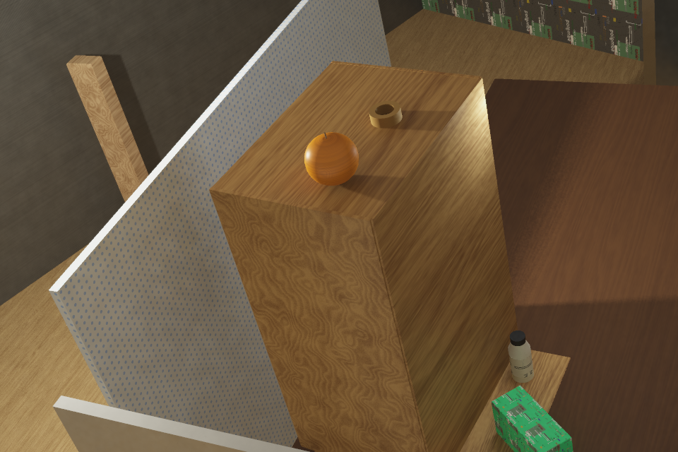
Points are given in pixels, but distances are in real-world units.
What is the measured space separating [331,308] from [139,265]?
55.2cm

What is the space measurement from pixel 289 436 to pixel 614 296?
1000 millimetres

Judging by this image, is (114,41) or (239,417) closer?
(239,417)

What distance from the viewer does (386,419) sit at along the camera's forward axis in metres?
1.783

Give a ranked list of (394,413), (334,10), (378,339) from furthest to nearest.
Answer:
(334,10), (394,413), (378,339)

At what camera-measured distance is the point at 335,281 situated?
160.0 cm

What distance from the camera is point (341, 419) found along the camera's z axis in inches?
73.27

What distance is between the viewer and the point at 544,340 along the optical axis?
6.860 feet

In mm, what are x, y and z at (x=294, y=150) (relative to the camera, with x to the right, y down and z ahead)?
(-73, -123, 1652)

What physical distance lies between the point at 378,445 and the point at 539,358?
41.3cm

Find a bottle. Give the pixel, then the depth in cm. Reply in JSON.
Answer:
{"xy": [520, 357], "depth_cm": 196.8}

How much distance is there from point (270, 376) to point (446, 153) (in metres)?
1.123

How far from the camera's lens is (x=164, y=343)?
7.036ft

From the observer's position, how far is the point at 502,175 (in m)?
2.556

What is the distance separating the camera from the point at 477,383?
1.928 m

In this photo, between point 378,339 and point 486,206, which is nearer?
point 378,339

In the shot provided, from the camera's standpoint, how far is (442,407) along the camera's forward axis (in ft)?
5.921

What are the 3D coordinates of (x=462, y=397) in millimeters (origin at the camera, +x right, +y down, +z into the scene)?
(230, 319, 1880)
